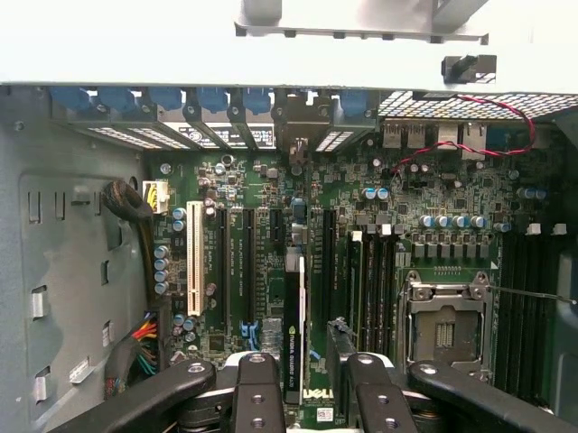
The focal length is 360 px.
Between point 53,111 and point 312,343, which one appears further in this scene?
point 312,343

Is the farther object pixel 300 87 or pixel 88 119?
pixel 88 119

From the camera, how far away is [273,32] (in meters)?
0.284

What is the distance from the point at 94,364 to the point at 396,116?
0.243 meters

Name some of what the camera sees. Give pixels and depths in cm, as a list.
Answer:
- motherboard (433, 207): 27.8 cm
- empty processor socket (445, 329): 28.3 cm

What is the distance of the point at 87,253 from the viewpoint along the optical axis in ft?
0.647

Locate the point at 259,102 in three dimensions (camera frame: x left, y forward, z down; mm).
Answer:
(12, 153, -51)

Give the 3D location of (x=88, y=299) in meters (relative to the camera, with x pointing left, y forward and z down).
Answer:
(0.112, 0.198, 0.044)

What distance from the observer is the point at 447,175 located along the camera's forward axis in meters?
0.272

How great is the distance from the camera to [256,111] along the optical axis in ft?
0.516

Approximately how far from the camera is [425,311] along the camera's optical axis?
11.04 inches

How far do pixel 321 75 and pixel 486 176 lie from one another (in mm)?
212

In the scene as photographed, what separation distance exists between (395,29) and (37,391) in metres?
0.331

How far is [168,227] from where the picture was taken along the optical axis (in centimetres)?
27.4

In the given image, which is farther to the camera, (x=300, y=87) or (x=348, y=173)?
(x=348, y=173)

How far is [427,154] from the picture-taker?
27.1 centimetres

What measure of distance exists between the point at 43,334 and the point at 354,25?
294 millimetres

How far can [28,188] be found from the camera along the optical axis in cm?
15.0
